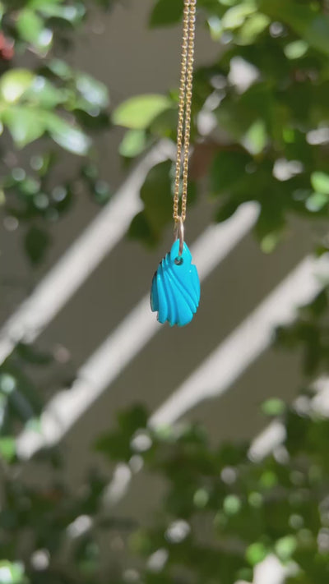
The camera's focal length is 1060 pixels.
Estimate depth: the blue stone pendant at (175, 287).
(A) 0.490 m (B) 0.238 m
(B)

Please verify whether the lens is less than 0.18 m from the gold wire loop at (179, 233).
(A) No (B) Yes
(A)

